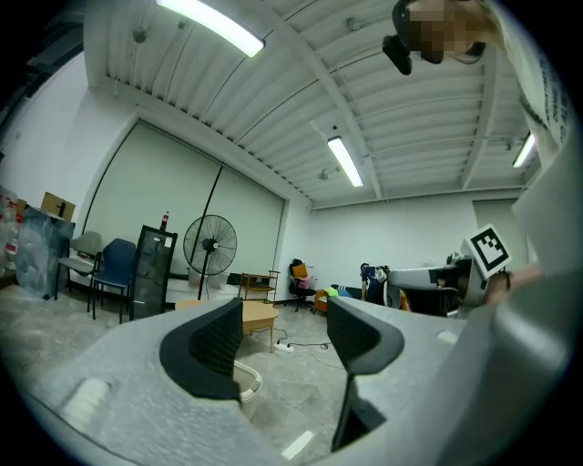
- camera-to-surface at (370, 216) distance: 3.07 m
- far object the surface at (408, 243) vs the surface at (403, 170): the surface at (408, 243)
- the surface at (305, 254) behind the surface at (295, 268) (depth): 0.70 m
